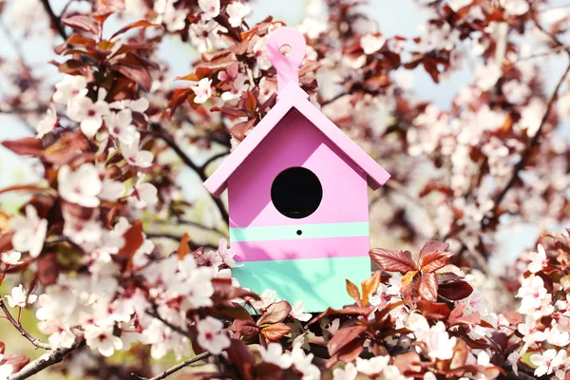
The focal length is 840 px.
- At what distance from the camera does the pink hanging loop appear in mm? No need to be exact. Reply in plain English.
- Roughly 620 millimeters from the viewpoint.
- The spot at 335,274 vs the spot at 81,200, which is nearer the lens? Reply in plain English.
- The spot at 81,200 is closer to the camera.
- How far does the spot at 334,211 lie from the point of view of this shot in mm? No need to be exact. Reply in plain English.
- Estimated at 595 millimeters.
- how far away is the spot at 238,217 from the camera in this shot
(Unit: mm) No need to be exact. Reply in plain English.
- Approximately 598 millimeters.
